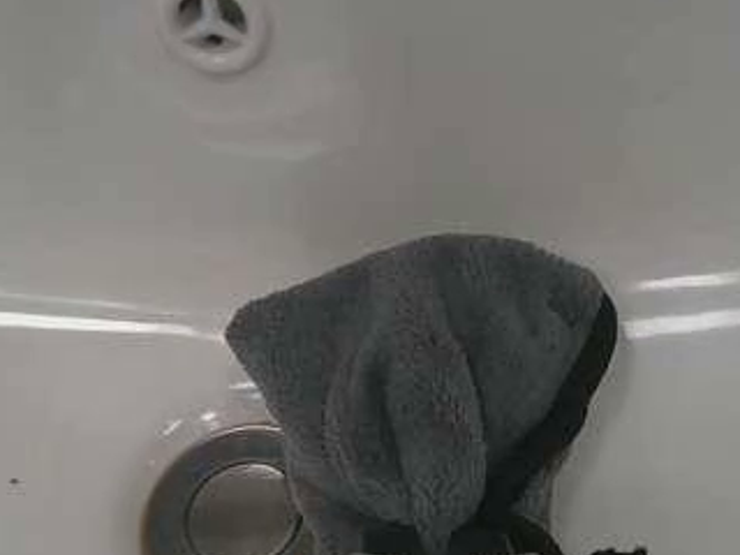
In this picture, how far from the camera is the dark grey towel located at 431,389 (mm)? Depth: 184 mm.
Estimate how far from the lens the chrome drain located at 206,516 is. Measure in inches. Depth: 10.0 in.
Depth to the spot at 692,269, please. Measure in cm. Roughly 23.5 cm from the viewpoint.
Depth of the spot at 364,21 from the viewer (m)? I'd say 0.224 m.
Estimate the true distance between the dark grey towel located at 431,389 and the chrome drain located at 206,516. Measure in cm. They're about 10.2 cm apart.
